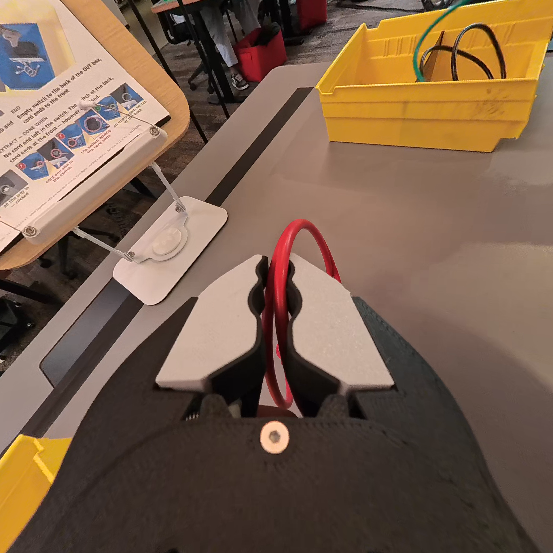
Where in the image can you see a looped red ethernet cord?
[302,223]

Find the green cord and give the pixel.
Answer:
(415,58)

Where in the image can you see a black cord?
(455, 53)

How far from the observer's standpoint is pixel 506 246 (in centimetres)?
28.5

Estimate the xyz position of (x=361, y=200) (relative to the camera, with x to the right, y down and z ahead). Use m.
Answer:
(0.140, -0.124, 0.380)

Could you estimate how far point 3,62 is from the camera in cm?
26.8

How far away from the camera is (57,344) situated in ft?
1.38

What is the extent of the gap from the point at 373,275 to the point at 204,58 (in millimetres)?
1973

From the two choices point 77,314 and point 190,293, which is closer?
point 190,293

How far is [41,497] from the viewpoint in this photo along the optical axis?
0.26 meters

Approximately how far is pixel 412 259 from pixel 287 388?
231mm

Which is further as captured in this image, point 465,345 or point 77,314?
point 77,314

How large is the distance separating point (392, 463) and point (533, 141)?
51.9 cm

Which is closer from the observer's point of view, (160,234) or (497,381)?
(497,381)

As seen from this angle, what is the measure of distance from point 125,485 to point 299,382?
1.80 inches

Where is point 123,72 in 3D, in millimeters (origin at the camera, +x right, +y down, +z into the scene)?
(-203, -270, 307)

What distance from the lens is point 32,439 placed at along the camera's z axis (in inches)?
9.29

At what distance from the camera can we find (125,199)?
6.503ft

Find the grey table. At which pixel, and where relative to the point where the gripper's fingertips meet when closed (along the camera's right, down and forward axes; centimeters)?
(419,239), offset (19.7, -4.0, 17.9)

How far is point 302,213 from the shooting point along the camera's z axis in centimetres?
40.2

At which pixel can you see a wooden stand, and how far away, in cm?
[177,109], 33.0 cm

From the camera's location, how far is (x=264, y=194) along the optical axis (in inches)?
17.77
